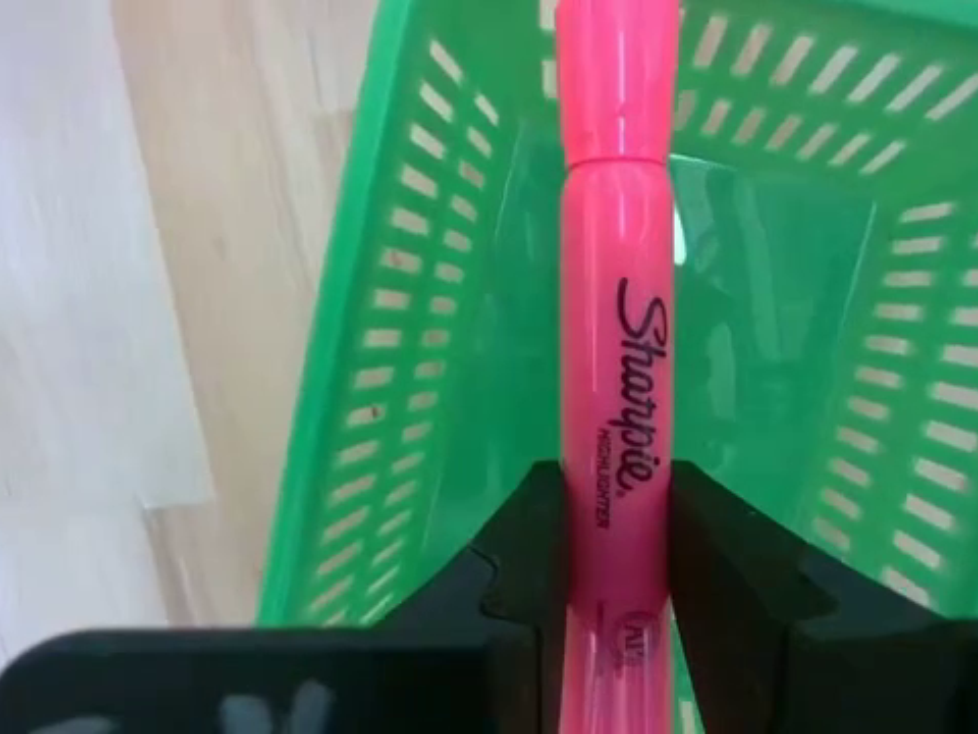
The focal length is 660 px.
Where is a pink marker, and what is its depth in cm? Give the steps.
Location: (614, 349)
Endpoints: (561, 367), (671, 367)
Span in pixels = 671 - 561 = 110 px
True span ≈ 1.5 cm
Distance from the camera = focal length × true span / span in pixels = 660 × 1.5 / 110 = 9.0 cm
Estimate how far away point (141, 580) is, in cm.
17.0
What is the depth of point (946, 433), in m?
0.124
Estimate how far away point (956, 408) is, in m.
0.122
